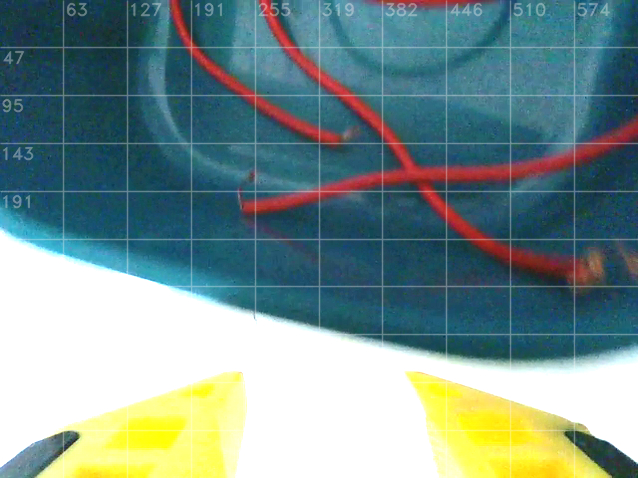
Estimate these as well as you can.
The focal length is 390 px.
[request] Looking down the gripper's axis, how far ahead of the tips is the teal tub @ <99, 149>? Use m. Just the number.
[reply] 0.042
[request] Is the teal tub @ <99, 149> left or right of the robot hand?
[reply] left
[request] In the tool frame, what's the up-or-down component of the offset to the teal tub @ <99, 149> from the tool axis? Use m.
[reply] up: 0.048
